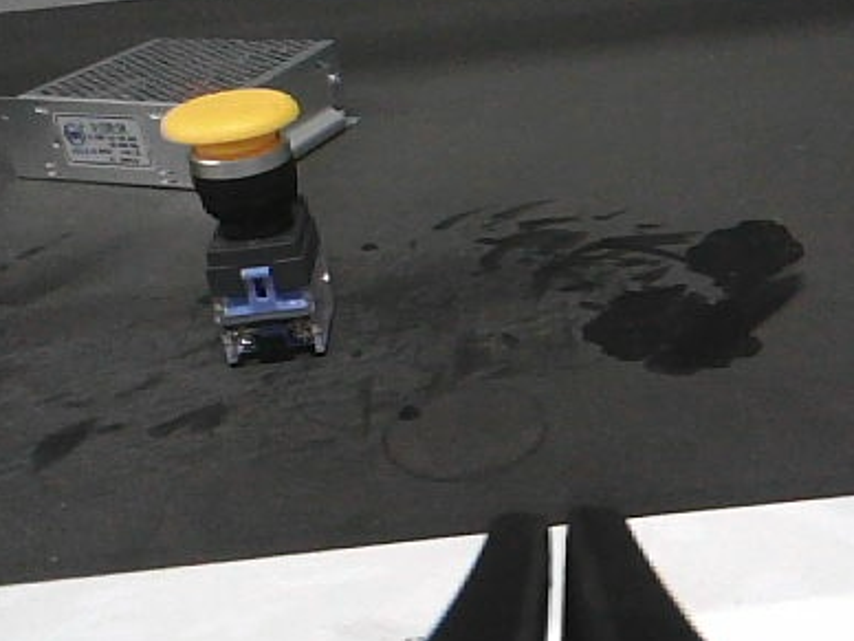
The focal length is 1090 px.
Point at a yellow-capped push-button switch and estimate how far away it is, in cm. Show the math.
Position in the image: (230, 124)
Edges: (161, 124), (287, 124)
Size in pixels = 287 - 161 = 126 px
Physical size ≈ 3.4 cm
Distance = focal length × physical size / size in pixels = 1090 × 3.4 / 126 = 29.4 cm
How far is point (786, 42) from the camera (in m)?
0.597
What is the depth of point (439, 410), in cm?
30.4
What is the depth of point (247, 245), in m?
0.320
